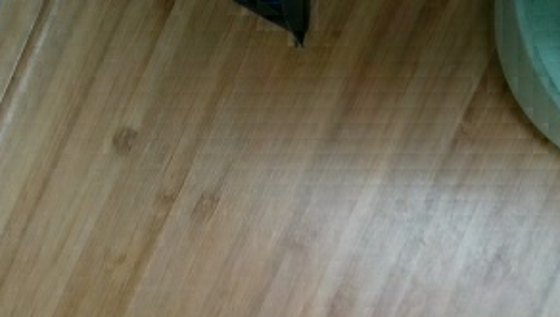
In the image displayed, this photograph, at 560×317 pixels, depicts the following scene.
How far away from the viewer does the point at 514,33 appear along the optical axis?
6.06 inches

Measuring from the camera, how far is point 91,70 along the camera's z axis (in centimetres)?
22.3

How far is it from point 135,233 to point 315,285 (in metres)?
0.067

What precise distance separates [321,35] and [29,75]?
0.352 ft

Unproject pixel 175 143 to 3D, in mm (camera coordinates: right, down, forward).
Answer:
(-37, -6, 218)

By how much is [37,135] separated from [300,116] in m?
0.096

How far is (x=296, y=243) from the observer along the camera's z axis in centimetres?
21.0

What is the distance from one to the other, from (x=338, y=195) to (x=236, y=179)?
37 millimetres

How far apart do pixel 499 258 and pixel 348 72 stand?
0.084 m

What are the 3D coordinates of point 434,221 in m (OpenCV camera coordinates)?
(0.054, 0.022, 0.203)

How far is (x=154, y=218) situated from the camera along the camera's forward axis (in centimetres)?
21.8

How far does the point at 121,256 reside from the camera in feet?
0.720

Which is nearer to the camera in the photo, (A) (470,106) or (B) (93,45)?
(A) (470,106)

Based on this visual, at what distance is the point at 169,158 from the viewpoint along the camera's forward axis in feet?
0.714

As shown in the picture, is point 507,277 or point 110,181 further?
point 110,181

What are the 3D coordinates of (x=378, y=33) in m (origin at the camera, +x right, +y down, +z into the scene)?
(0.035, -0.044, 0.207)

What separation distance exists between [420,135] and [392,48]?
3.2cm

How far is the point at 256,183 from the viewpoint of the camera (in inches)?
8.38

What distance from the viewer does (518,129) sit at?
0.199 meters

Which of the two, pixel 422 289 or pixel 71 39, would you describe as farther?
pixel 71 39

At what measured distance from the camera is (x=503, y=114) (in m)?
0.200
